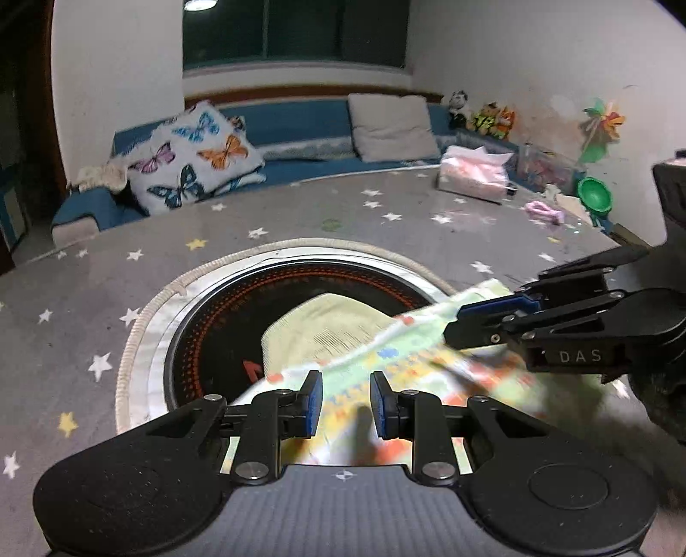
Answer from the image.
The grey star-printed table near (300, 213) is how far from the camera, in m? I'd say 0.419 m.
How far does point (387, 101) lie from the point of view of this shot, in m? Close to 1.781 m.
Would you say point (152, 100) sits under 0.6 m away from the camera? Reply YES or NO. NO
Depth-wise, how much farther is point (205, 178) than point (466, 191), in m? Around 0.726 m, I think.
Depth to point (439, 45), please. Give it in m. It's roughly 2.141 m from the lens.
